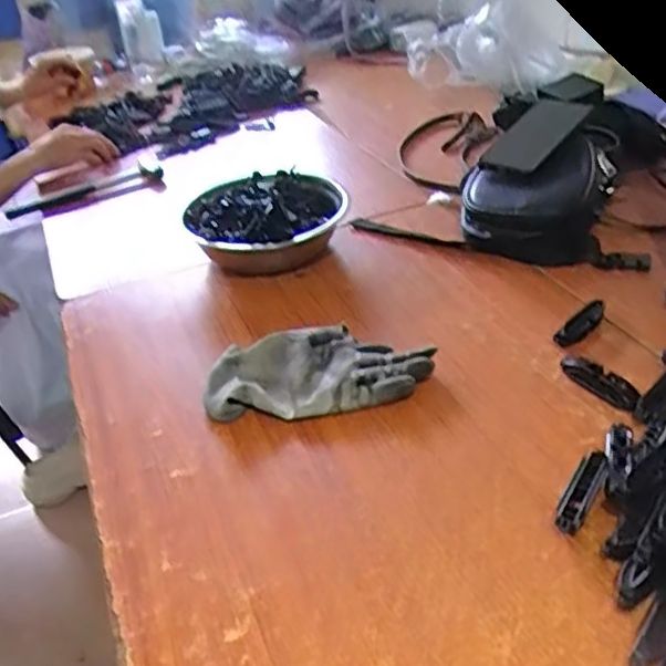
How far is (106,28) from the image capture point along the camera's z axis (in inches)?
89.06

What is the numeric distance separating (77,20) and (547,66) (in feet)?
4.944

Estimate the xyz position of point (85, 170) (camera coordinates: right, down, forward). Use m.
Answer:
(-0.434, -0.284, 1.233)

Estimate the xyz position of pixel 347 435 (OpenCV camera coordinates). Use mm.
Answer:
(13, 87, 601)

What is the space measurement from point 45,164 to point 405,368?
822mm

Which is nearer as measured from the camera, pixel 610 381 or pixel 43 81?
pixel 610 381

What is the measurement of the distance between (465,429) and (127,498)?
279mm

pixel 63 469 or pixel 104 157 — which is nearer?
pixel 104 157

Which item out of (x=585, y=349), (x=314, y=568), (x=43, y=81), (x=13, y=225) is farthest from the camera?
(x=43, y=81)

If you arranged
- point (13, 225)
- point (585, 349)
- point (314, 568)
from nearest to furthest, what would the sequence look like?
point (314, 568), point (585, 349), point (13, 225)

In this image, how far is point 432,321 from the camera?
0.718 meters

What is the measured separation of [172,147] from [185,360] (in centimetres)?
65.5

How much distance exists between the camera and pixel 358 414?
618 millimetres

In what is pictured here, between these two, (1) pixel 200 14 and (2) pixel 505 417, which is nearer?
(2) pixel 505 417

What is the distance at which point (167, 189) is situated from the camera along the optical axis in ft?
3.796

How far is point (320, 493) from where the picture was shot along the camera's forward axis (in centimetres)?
54.2

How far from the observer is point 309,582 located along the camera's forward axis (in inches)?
18.86

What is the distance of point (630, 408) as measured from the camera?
0.581 metres

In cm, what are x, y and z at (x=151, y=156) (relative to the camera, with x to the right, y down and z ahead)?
(-32.2, -31.2, 124.3)

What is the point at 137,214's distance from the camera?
3.617ft

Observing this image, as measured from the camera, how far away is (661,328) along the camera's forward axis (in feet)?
2.223

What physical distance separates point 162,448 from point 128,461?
29mm

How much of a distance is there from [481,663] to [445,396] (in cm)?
24.5
